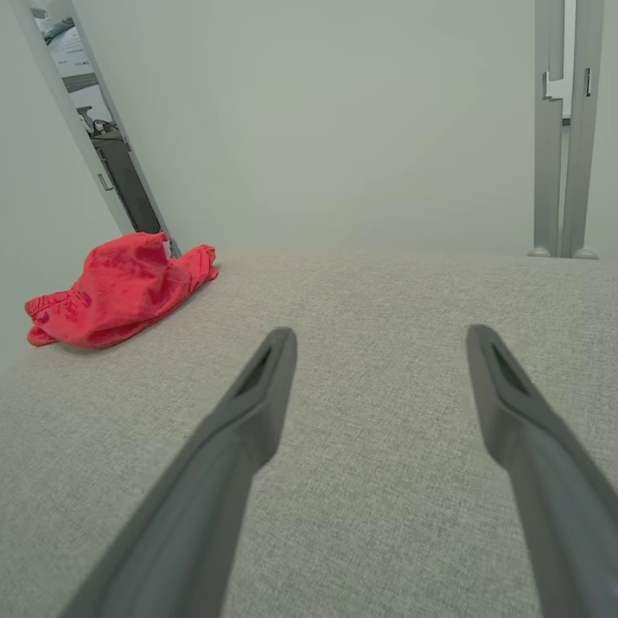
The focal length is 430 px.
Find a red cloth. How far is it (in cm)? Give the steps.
Location: (133, 286)
Edges: (93, 250), (142, 329)
Apparent size = sqrt((142 - 93)^2 + (329 - 250)^2) = 93 px
Physical size ≈ 9.6 cm
Distance from the camera = focal length * physical size / apparent size = 430 * 9.6 / 93 = 44.4 cm
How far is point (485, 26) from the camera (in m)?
0.586
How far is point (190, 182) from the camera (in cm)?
103.7
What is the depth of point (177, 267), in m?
0.477
